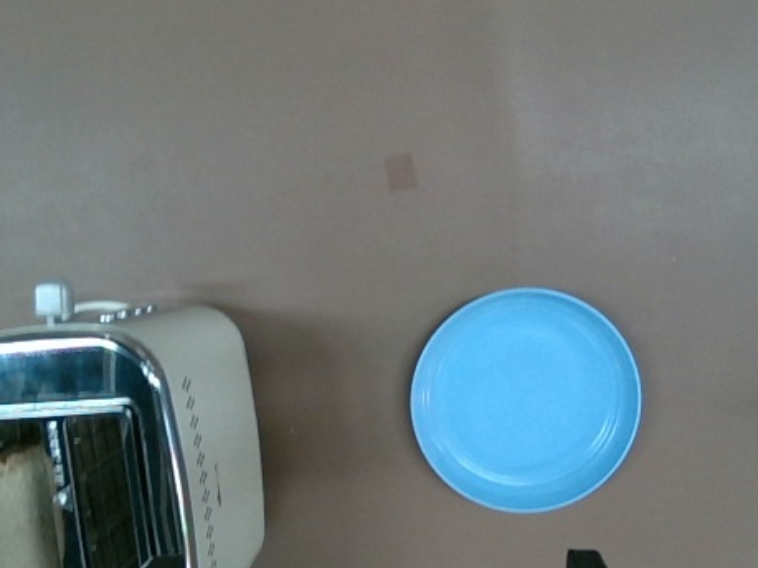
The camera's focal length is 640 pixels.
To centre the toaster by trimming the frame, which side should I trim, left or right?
Right.
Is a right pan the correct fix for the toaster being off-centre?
No.
